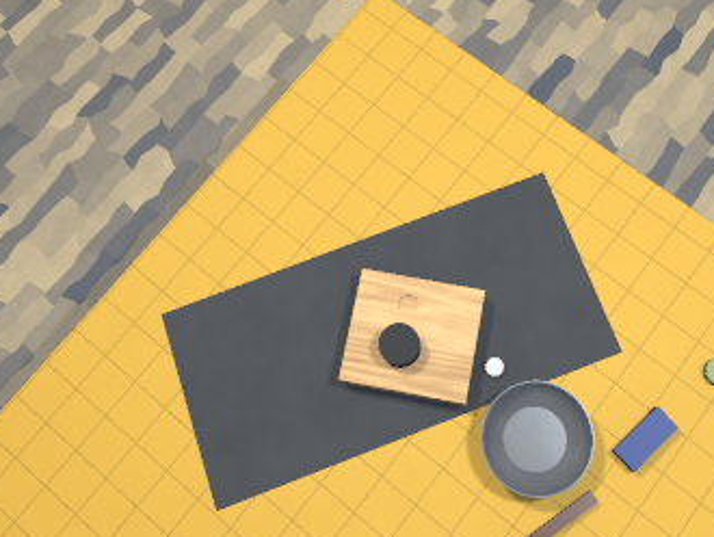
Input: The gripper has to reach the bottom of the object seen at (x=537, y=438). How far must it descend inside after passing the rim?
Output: 4 cm.
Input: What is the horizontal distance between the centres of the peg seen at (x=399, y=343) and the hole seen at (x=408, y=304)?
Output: 5 cm.
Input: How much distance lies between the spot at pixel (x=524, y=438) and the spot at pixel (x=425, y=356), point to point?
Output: 16 cm.
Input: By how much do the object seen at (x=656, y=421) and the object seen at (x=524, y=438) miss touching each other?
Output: 3 cm.
